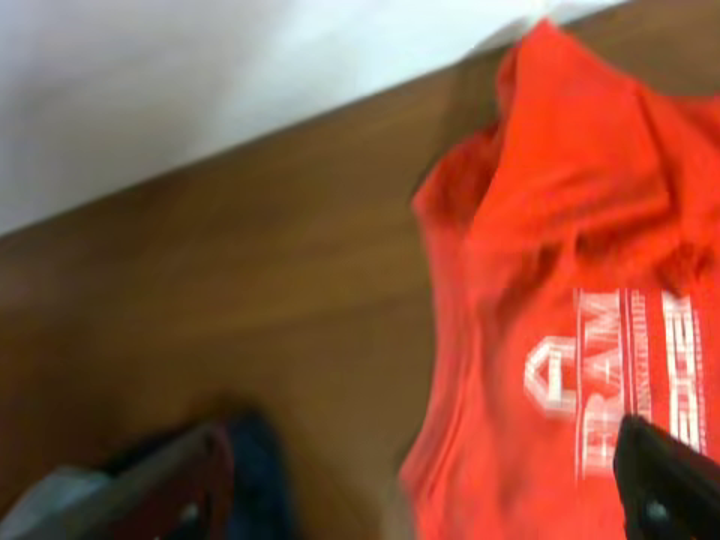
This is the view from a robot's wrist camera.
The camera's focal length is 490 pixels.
fingertips to the red cloth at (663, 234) along approach axis: 190 millimetres
required lateral move for the red cloth: right
